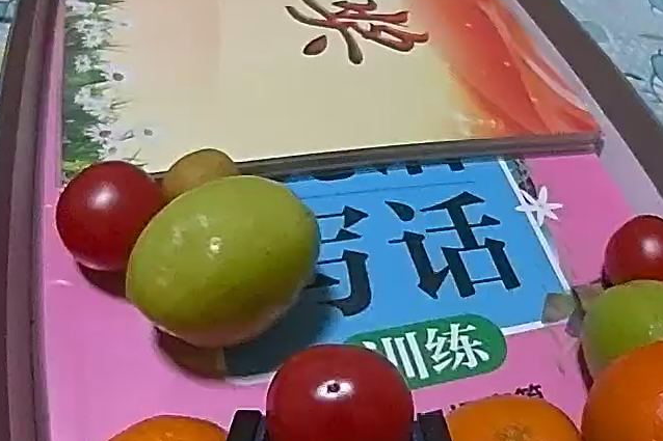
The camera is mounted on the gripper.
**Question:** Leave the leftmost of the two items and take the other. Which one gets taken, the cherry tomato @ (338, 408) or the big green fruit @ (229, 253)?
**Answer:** The cherry tomato

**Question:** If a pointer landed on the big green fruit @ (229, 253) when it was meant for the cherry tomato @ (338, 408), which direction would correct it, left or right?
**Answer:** Right

